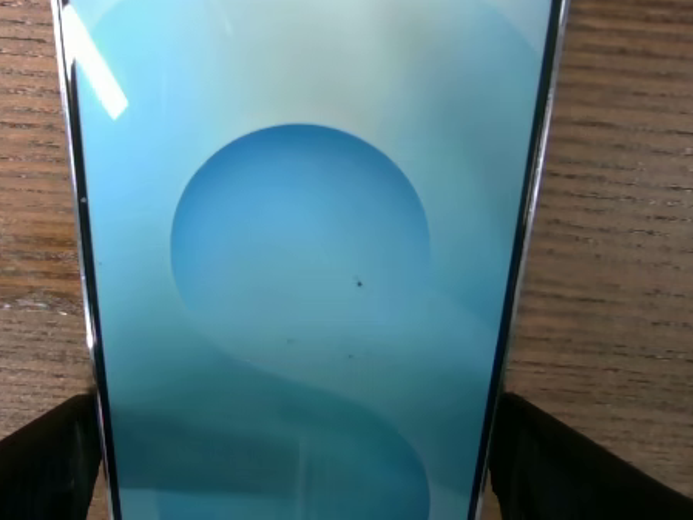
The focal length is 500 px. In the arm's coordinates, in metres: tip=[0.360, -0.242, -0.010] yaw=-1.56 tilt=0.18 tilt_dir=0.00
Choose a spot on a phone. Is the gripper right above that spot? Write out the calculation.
Phone: at (307, 101)
Going straight down, the gripper lands at: (295, 420)
Error right in the picture ~ 0.002 m
Error up in the picture ~ 0.058 m
Picture right, in the arm's axes = (cos(yaw), sin(yaw)) = (cos(-1.56), sin(-1.56)) = (0.011, -1.000)
Picture up, in the arm's axes = (-sin(yaw), cos(yaw)) = (1.000, 0.011)
Move = error right * picture right + error up * picture up = 0.002 * (0.011, -1.000) + 0.058 * (1.000, 0.011) = (0.058, -0.001) m
Goal = tip + move = (0.360, -0.242) + (0.058, -0.001) = (0.418, -0.243) m
Length of the move = sqrt(0.058**2 + (-0.001)**2) = 0.058 m
Lined up (within 0.02 m)? 0.058 >= 0.02, so no
